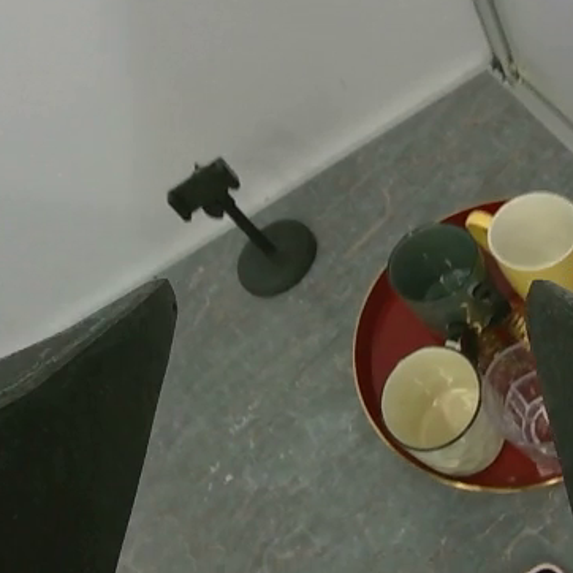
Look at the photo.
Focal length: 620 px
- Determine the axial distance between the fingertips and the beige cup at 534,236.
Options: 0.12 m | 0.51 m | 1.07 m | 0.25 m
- 0.25 m
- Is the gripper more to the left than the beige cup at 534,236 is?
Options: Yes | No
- Yes
